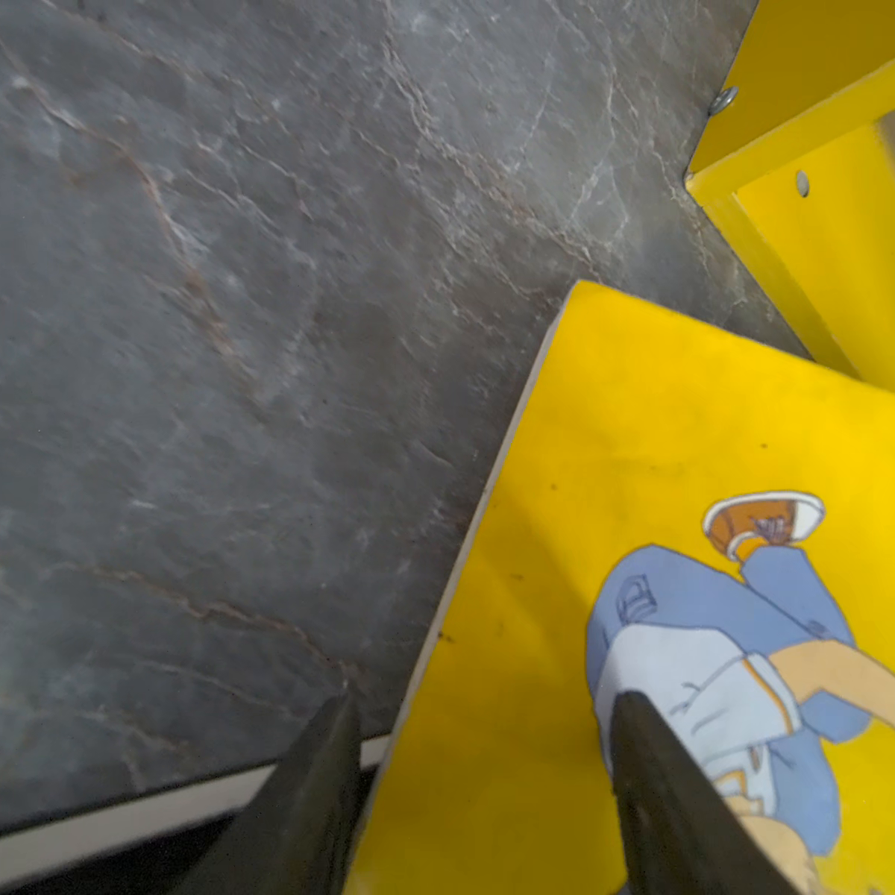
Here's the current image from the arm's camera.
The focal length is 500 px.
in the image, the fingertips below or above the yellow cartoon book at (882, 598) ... below
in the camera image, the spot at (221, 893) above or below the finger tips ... below
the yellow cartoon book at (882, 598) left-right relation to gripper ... right
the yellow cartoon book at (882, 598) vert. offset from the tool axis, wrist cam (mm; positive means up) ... 11
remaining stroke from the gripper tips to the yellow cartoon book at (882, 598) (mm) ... 20
